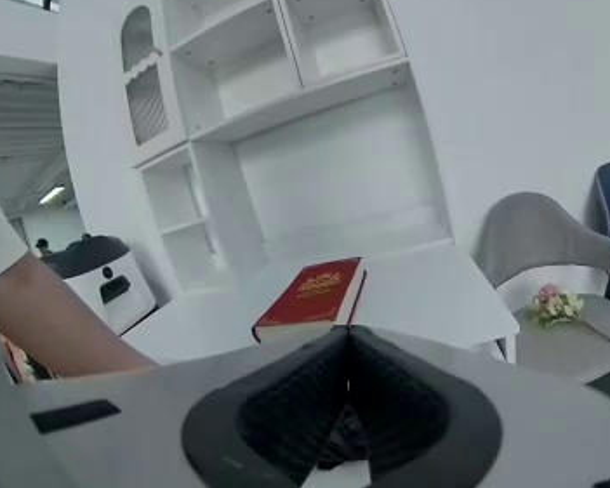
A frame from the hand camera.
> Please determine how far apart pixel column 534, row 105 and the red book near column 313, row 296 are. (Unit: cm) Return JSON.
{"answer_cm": 96.1}
